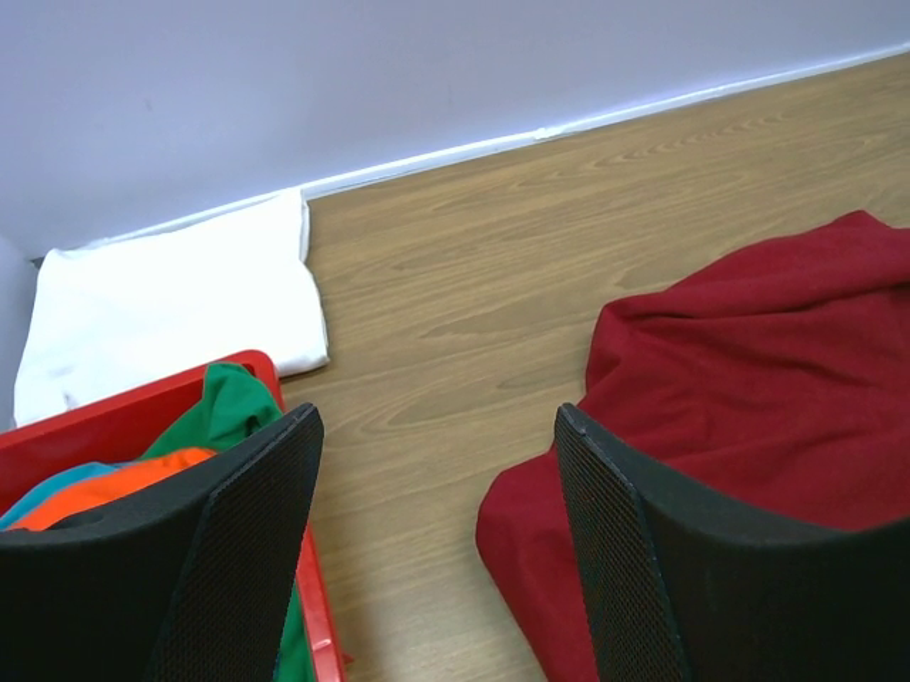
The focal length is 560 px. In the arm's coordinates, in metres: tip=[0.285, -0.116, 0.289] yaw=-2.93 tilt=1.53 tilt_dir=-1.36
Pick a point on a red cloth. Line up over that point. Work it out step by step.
Red cloth: pixel (757, 375)
Going straight down, the gripper lands at: (483, 628)
Offset right in the picture: about 0.224 m
Offset up in the picture: about 0.174 m
Picture right, in the arm's axes = (cos(yaw), sin(yaw)) = (cos(-2.93), sin(-2.93)) = (-0.978, -0.210)
Picture up, in the arm's axes = (-sin(yaw), cos(yaw)) = (0.210, -0.978)
Move = offset right * picture right + offset up * picture up = 0.224 * (-0.978, -0.210) + 0.174 * (0.210, -0.978) = (-0.183, -0.217) m
Target = tip + move = (0.285, -0.116) + (-0.183, -0.217) = (0.102, -0.333) m
Length of the move = sqrt((-0.183)^2 + (-0.217)^2) = 0.284 m
Already lined up (within 0.02 m)? 0.284 >= 0.02, so no
